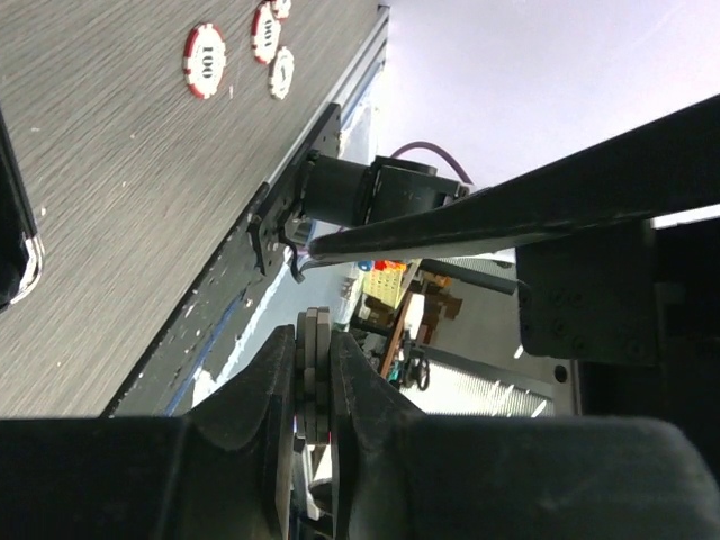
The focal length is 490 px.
Input: Distance, point (178, 305) to point (415, 197)?
A: 21.7 cm
B: 44.3 cm
C: 184.0 cm
D: 90.3 cm
Output: A
Input: Is point (288, 406) in front of point (415, 197), as seen from the camera?
A: Yes
B: No
Output: A
Input: From the camera, how far is point (178, 305)?
A: 32.5 cm
B: 22.4 cm
C: 15.5 cm
D: 10.7 cm
Output: A
